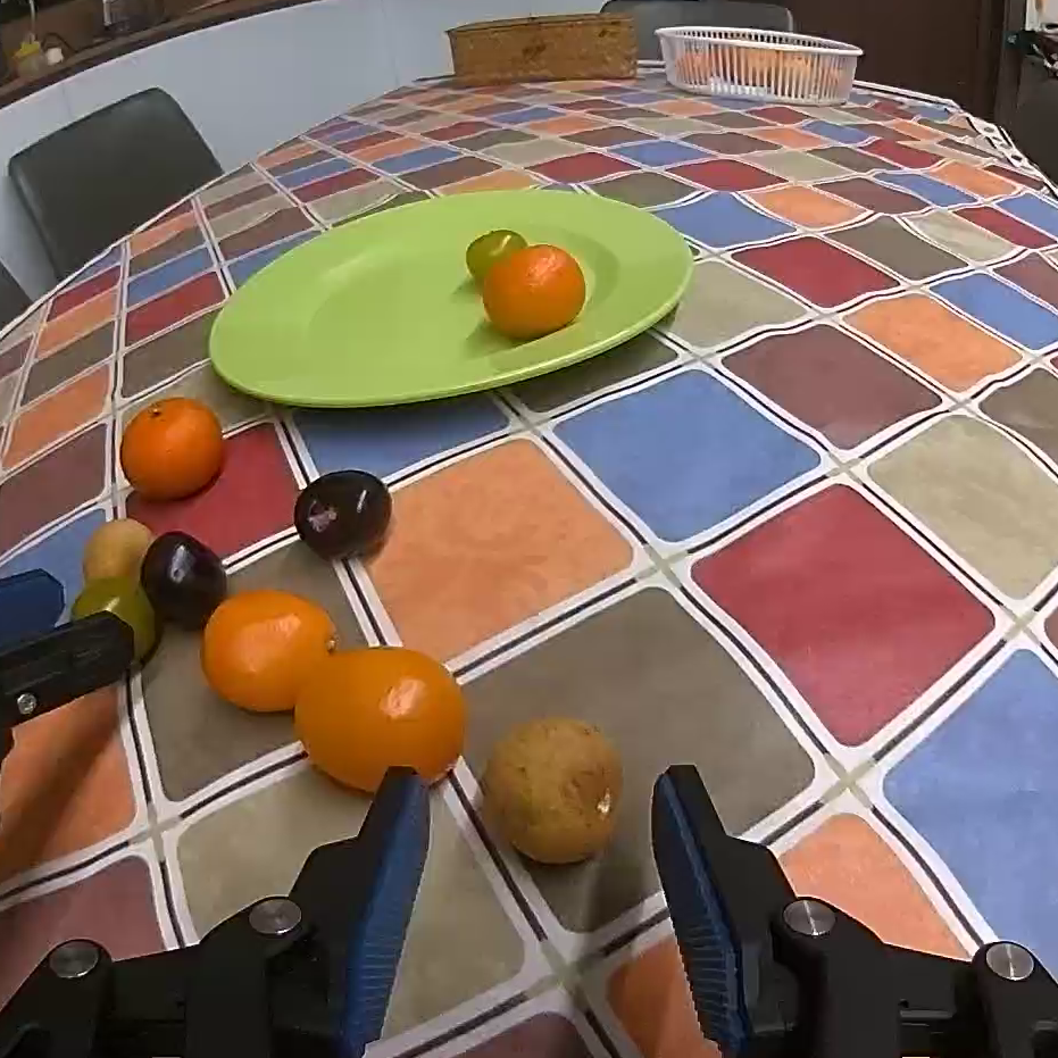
<question>Between the tan round fruit at pixel <551, 784> and the dark fruit at pixel <343, 513>, which would min() with key set to pixel x return, the tan round fruit at pixel <551, 784> or the dark fruit at pixel <343, 513>?</question>
<answer>the dark fruit</answer>
<question>In image coordinates where y increases downward, which object has the bigger y value: the dark fruit at pixel <343, 513> or the tan round fruit at pixel <551, 784>?</question>
<answer>the tan round fruit</answer>
<question>Drawing a vertical line through the tan round fruit at pixel <551, 784>, how many of the dark fruit at pixel <343, 513> and the tan round fruit at pixel <551, 784> lie strictly to its right in the picture: one or none?</question>
<answer>none</answer>
<question>Moving your eyes downward from the top of the picture, which do you hit first: the tan round fruit at pixel <551, 784> or the dark fruit at pixel <343, 513>?</question>
<answer>the dark fruit</answer>
